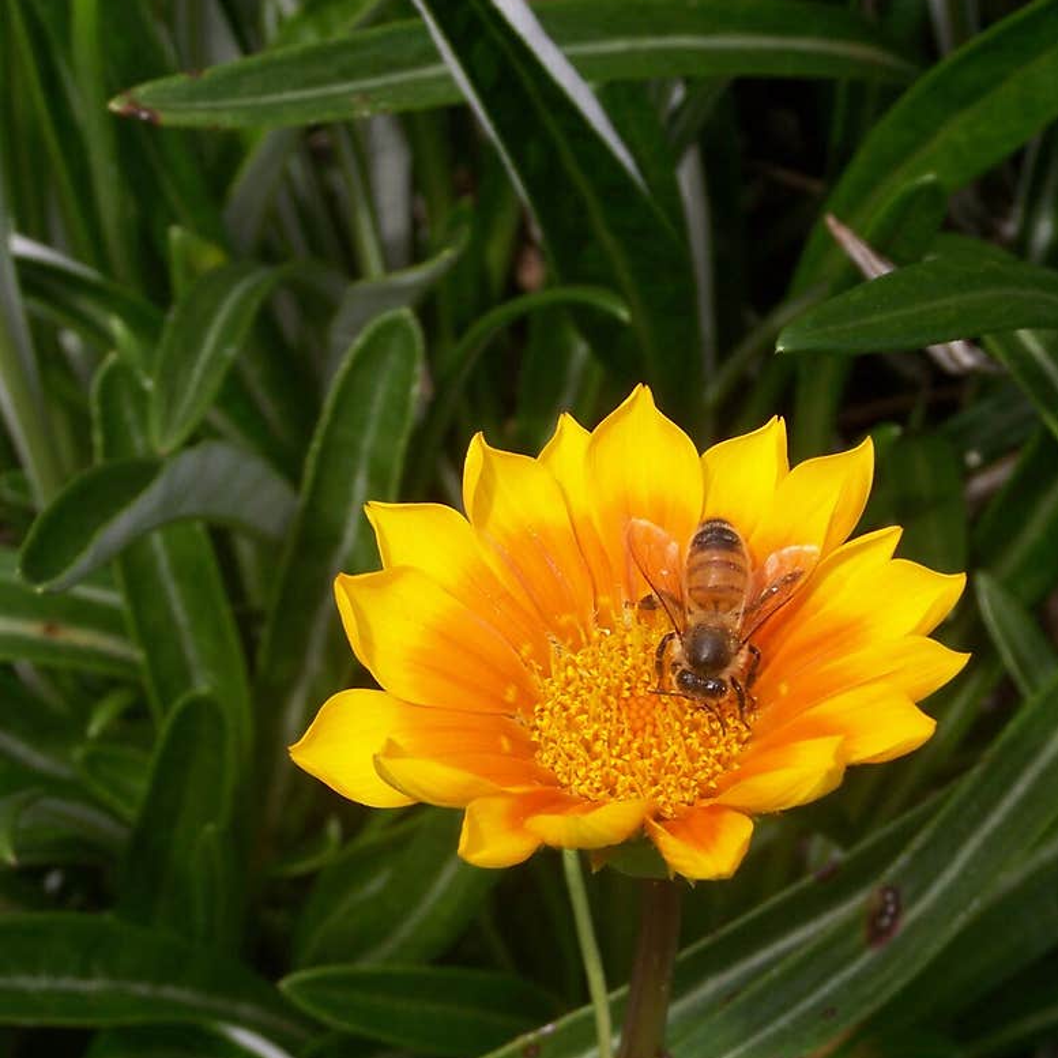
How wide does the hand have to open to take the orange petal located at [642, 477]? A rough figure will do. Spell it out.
One centimetre
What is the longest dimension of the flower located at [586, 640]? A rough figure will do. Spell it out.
Five centimetres
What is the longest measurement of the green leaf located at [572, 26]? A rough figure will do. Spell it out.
Seven centimetres
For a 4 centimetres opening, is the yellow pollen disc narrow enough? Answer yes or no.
Yes
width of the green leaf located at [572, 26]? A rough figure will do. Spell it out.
One centimetre
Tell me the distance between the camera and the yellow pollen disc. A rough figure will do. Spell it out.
Twenty-two centimetres
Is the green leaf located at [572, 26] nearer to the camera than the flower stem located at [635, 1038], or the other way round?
The flower stem
